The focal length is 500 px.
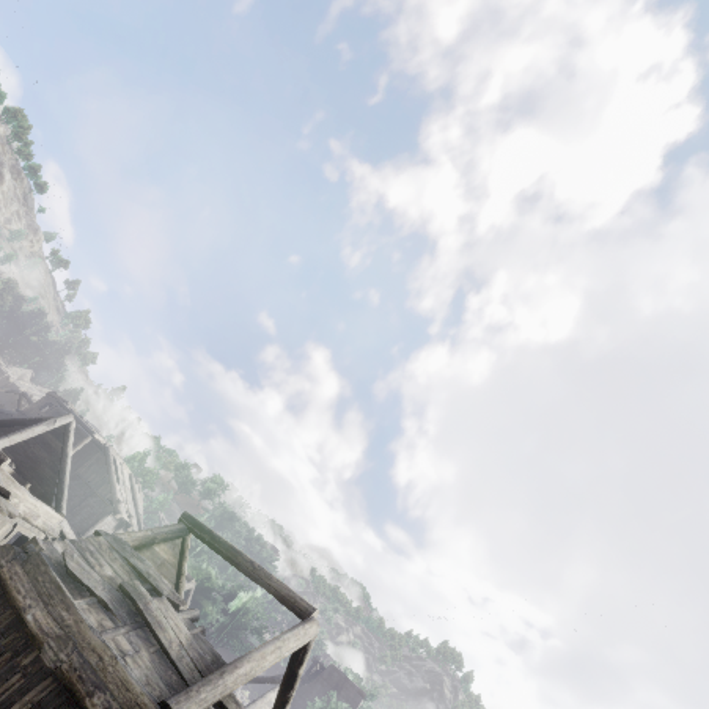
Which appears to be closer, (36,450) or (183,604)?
(183,604)

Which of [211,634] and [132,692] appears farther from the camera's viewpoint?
[211,634]

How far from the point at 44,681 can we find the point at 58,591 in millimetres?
1491

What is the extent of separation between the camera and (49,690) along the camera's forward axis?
785cm

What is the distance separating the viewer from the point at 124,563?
10.9 m

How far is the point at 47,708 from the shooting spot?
25.3 feet

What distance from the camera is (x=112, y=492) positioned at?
3670 cm

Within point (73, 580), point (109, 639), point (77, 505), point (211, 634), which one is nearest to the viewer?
point (109, 639)

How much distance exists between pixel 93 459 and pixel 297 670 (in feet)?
107

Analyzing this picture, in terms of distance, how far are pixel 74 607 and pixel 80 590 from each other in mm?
651

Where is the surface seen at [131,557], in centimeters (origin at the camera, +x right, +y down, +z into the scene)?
(-524, 474, 1114)

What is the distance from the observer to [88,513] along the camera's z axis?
3561 centimetres

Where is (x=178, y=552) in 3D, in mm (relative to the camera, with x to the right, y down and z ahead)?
(-5354, 5974, 14492)

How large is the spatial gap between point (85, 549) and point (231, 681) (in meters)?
4.41

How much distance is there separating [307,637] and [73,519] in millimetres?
31252

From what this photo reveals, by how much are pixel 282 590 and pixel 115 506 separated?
2866 centimetres

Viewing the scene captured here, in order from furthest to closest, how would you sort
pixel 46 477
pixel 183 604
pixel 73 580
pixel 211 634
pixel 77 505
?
pixel 211 634, pixel 77 505, pixel 46 477, pixel 183 604, pixel 73 580

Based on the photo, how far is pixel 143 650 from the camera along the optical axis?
8.85 m

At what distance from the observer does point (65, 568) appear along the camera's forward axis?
9700 millimetres

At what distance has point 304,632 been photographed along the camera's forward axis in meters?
11.6

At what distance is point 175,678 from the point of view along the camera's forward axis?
8698 mm

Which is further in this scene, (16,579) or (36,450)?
(36,450)

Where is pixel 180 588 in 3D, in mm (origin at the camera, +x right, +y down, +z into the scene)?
(-5539, 7368, 15093)
